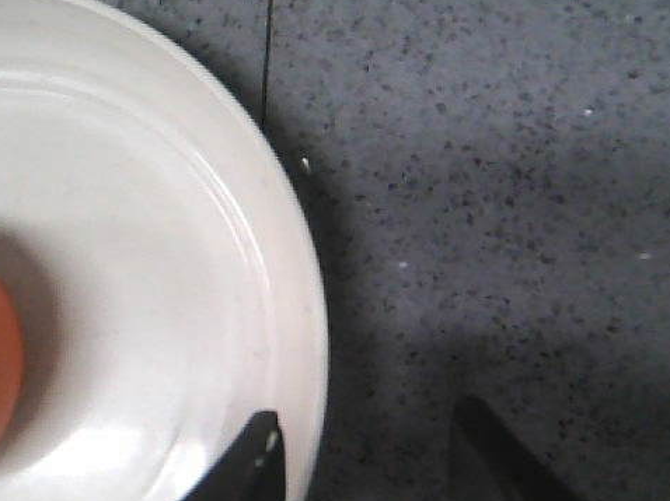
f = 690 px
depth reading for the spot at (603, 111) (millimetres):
202
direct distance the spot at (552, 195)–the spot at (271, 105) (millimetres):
88
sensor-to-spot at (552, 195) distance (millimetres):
198
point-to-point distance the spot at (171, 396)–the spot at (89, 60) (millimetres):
99
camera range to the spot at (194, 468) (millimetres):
191
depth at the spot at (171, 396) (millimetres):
196
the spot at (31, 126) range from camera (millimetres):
212
